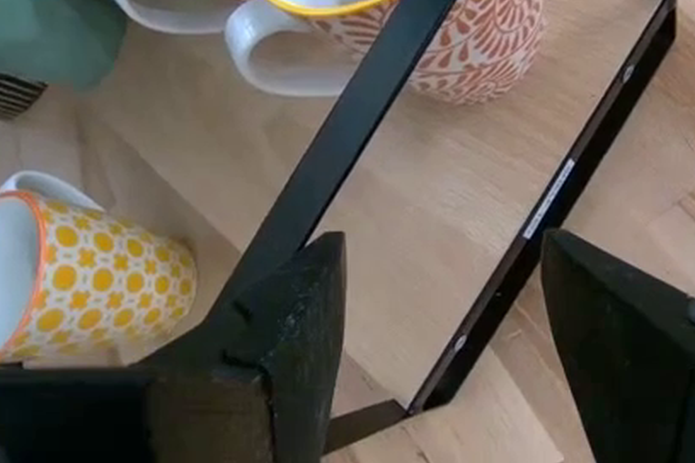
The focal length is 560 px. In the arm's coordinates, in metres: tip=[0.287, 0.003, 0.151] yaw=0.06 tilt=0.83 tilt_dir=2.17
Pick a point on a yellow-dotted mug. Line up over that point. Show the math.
Yellow-dotted mug: at (70, 285)
Spot straight below the gripper: (600, 306)
Gap right in the picture ≈ -0.231 m
Gap up in the picture ≈ 0.011 m
Picture right, in the arm's axes = (cos(yaw), sin(yaw)) = (cos(0.06), sin(0.06)) = (0.998, 0.060)
Picture up, in the arm's axes = (-sin(yaw), cos(yaw)) = (-0.060, 0.998)
Move = gap right * picture right + gap up * picture up = -0.231 * (0.998, 0.060) + 0.011 * (-0.060, 0.998) = (-0.231, -0.003) m
Goal = tip + move = (0.287, 0.003) + (-0.231, -0.003) = (0.056, 0.000) m
Length of the move = sqrt((-0.231)^2 + (-0.003)^2) = 0.231 m
Lined up before the move (within 0.02 m)? 0.231 >= 0.02, so no
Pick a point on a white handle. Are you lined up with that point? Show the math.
White handle: at (259, 21)
Spot straight below the gripper: (600, 306)
Gap right in the picture ≈ -0.071 m
Gap up in the picture ≈ 0.083 m
Picture right, in the arm's axes = (cos(yaw), sin(yaw)) = (cos(0.06), sin(0.06)) = (0.998, 0.060)
Picture up, in the arm's axes = (-sin(yaw), cos(yaw)) = (-0.060, 0.998)
Move = gap right * picture right + gap up * picture up = -0.071 * (0.998, 0.060) + 0.083 * (-0.060, 0.998) = (-0.076, 0.079) m
Goal = tip + move = (0.287, 0.003) + (-0.076, 0.079) = (0.211, 0.082) m
Length of the move = sqrt((-0.076)^2 + 0.079^2) = 0.110 m
Lined up (within 0.02 m)? 0.110 >= 0.02, so no
